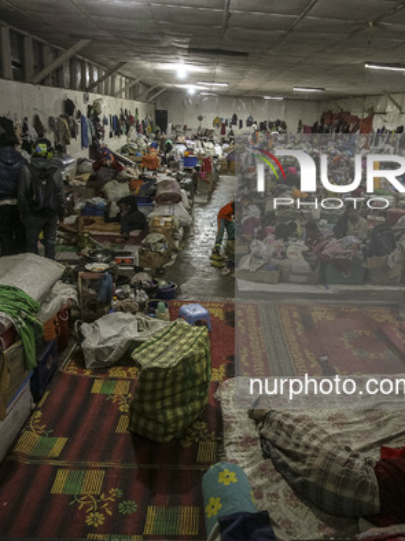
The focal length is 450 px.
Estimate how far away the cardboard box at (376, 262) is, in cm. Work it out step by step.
Endpoints: (364, 264), (387, 261)
True size ≈ 33.5 cm
Size in pixels = √((387 - 364)² + (264 - 261)²) = 23 px
Distance from the camera = focal length · true size / size in pixels = 450 · 33.5 / 23 = 655.4 cm
